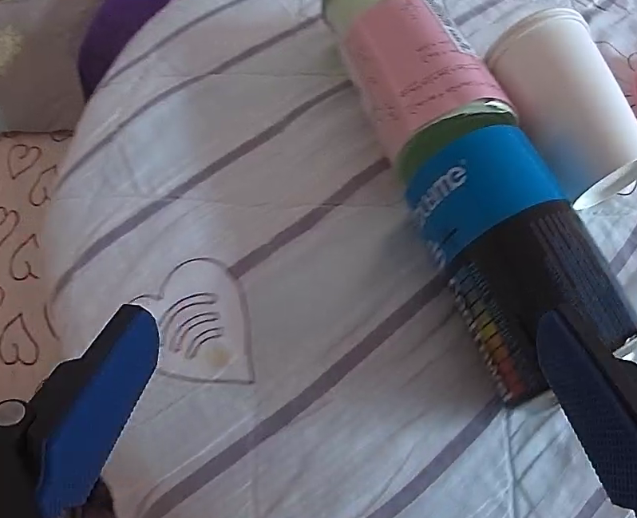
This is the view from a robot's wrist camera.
Prompt: Find out if the spot at pixel <273, 41> is farther than 19 centimeters from the camera
Response: yep

Prompt: Find out if the spot at pixel <244, 231> is farther than 54 centimeters from the camera
Response: nope

Prompt: Find out if the spot at pixel <566, 448> is farther than 8 centimeters from the camera
Response: yep

